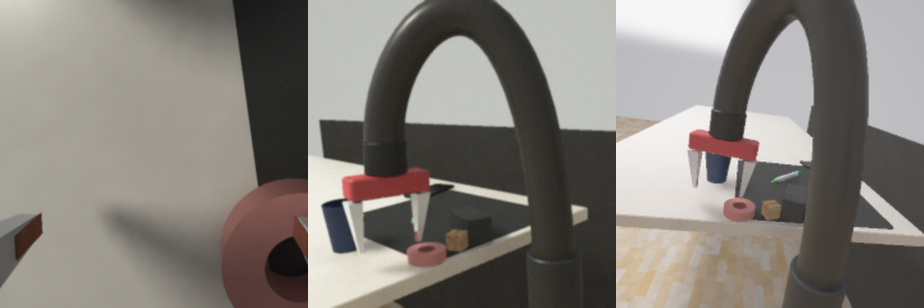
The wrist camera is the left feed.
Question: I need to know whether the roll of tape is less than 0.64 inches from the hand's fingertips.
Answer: Nope.

